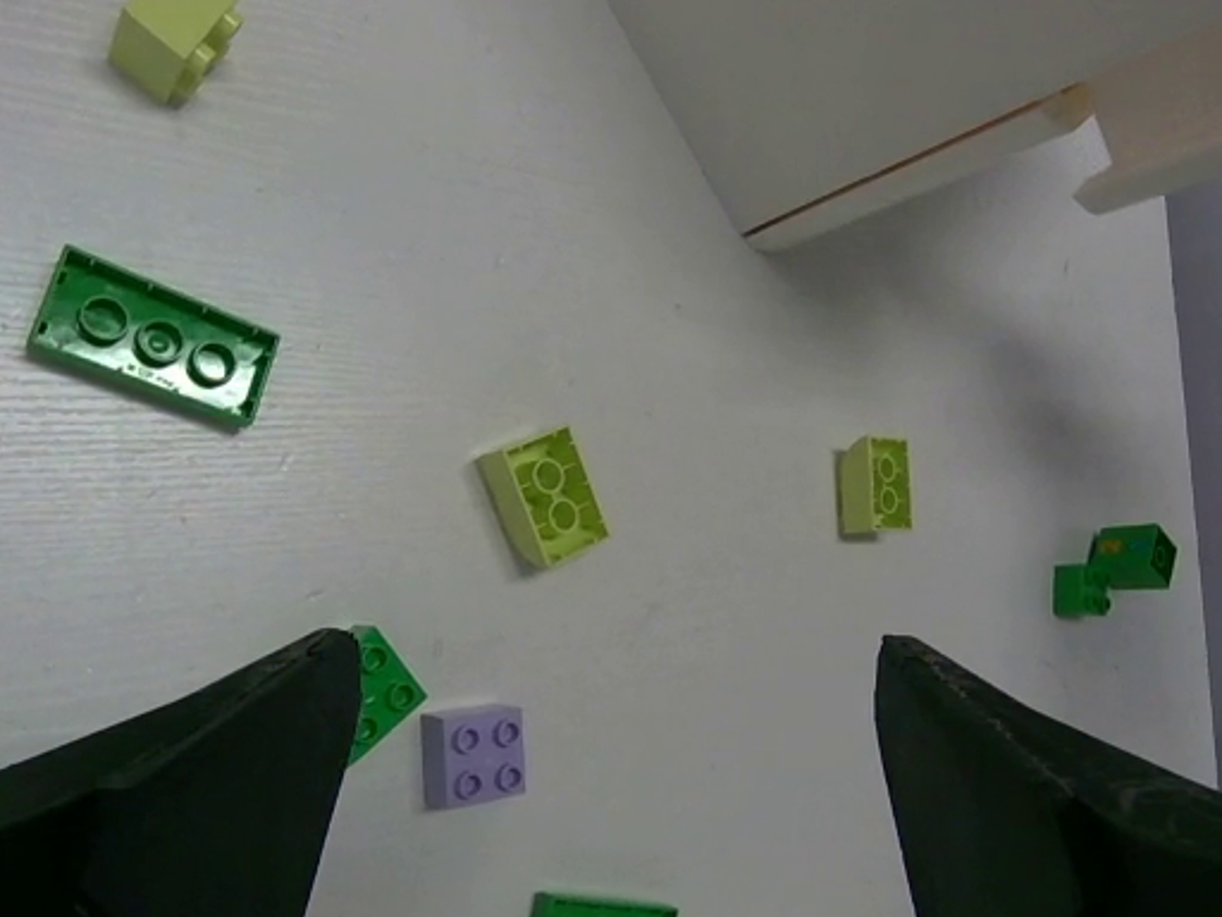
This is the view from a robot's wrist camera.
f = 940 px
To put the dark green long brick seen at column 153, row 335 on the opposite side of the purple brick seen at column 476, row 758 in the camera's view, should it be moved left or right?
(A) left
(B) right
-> (B)
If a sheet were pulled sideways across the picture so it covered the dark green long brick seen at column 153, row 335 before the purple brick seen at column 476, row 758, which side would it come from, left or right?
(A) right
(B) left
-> (B)
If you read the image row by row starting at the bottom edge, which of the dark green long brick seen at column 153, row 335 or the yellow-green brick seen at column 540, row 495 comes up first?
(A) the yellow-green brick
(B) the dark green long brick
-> (A)
